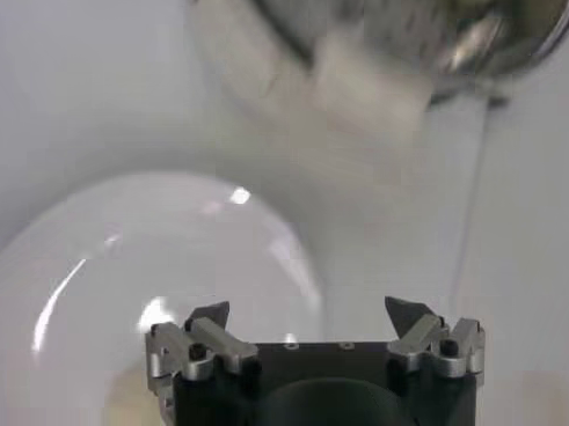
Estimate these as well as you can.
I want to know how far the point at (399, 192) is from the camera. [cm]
48.2 cm
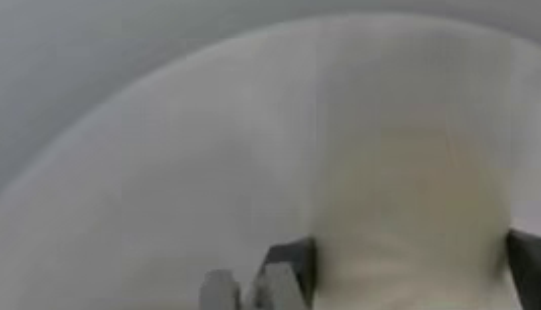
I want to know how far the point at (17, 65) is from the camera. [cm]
24.0 cm
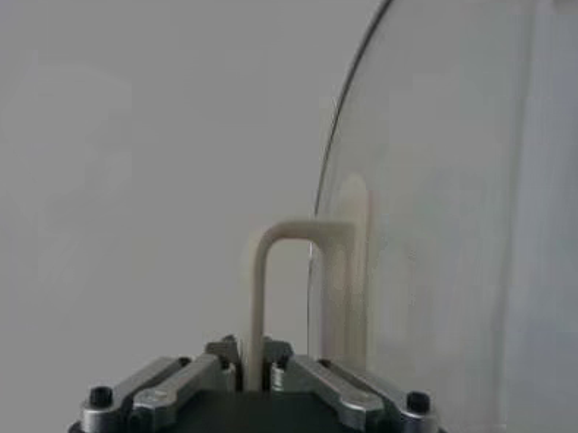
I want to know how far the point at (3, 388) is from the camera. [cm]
58.1 cm
